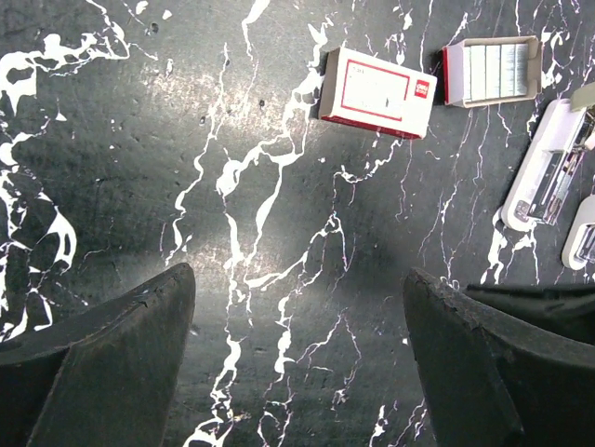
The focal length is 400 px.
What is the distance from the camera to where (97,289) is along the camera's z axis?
0.210m

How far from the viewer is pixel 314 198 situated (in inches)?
9.73

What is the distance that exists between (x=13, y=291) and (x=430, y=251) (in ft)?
0.833

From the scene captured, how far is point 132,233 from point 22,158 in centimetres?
5.9

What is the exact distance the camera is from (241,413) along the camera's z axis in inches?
10.10

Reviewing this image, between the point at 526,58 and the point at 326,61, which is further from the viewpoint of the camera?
the point at 526,58

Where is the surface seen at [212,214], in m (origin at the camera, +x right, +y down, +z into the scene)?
(-0.047, -0.005, 0.225)

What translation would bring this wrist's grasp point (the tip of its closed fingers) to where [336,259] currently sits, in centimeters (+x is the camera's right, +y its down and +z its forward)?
(2.5, 0.4, 11.2)

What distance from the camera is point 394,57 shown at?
0.817ft

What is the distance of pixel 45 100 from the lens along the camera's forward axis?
0.186 m

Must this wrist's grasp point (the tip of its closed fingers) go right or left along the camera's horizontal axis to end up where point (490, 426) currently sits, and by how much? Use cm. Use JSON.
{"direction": "right", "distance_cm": 3.9}

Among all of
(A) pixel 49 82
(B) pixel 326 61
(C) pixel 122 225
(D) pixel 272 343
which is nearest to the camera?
(A) pixel 49 82

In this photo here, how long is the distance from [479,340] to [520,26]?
0.930ft

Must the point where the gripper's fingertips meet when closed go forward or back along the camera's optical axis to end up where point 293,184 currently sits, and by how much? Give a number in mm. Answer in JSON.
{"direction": "forward", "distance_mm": 91}

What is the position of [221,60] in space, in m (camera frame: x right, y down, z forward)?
(-0.040, -0.085, 0.211)

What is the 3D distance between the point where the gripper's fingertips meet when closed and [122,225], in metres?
0.110

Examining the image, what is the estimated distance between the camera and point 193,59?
0.206 m

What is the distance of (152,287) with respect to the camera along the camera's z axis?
0.117 metres

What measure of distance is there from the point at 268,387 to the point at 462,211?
0.185 meters

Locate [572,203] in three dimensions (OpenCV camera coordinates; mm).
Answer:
(238, -17, 340)

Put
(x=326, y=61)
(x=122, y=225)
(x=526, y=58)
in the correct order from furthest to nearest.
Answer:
1. (x=526, y=58)
2. (x=326, y=61)
3. (x=122, y=225)

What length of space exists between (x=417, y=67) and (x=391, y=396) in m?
0.236

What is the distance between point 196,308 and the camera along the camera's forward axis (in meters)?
0.232

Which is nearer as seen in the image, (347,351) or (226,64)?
(226,64)

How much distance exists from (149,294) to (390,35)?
0.700ft

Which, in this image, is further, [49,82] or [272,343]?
[272,343]

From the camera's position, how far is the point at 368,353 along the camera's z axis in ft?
0.940
